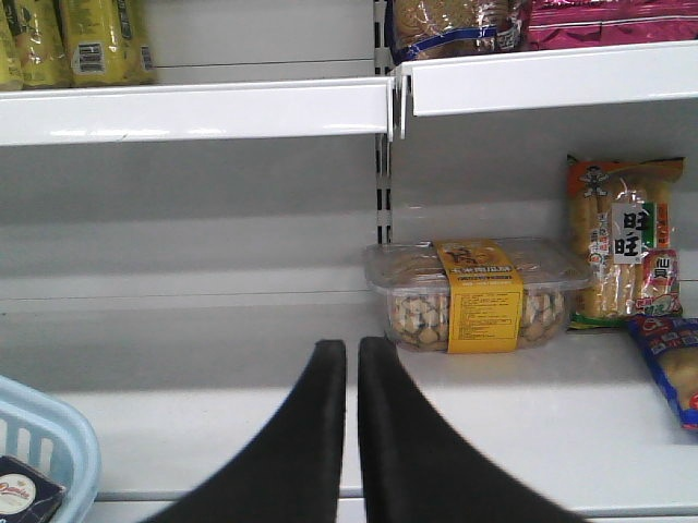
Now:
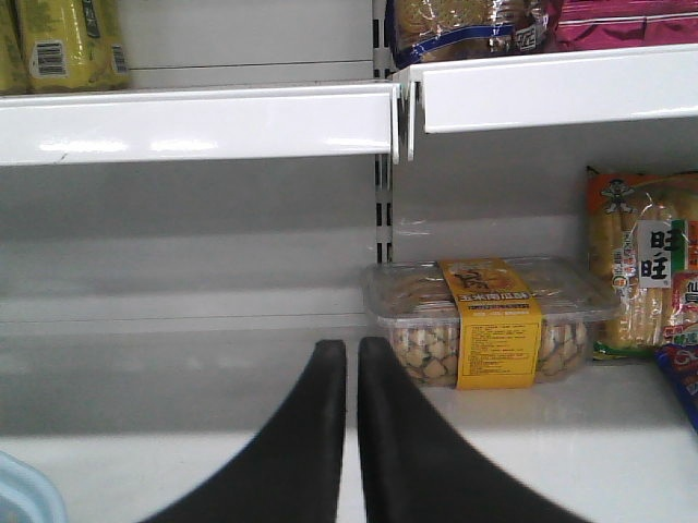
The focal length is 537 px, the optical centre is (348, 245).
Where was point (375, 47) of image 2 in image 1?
[376, 47]
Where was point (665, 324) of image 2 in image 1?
[637, 296]
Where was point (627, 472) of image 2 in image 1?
[594, 417]
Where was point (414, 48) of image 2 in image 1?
[411, 48]
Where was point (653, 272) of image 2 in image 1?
[626, 250]
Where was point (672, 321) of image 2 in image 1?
[642, 294]
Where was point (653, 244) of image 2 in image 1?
[626, 225]
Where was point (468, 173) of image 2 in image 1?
[460, 162]
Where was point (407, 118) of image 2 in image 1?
[400, 105]
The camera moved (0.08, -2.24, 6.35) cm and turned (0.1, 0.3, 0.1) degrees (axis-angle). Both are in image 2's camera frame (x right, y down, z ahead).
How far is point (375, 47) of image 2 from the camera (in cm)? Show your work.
Match in image 1: (376, 47)
Lens distortion: small
With the camera's turn undone = (376, 47) rotated by (-0.1, -0.3, -0.1) degrees = (373, 48)
Parallax in x = 373 - 375 = -2 px, too small to triangulate
Depth ≈ 57.6 cm
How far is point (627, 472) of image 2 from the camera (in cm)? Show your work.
Match in image 1: (594, 417)
Lens distortion: small
With the camera's turn undone = (594, 417) rotated by (-0.1, -0.3, -0.1) degrees = (591, 417)
Parallax in y = 417 - 472 = -55 px
Pixels from centre = 417 - 245 = 172 px
Depth = (focal length × move down - pixels from centre × move ahead) / parallax = (537 × (-2.24) - 172 × 6.35) / (-55) = (-1202.88 - 1092.2) / (-55) = -2295.08 / (-55) = 41.7 cm
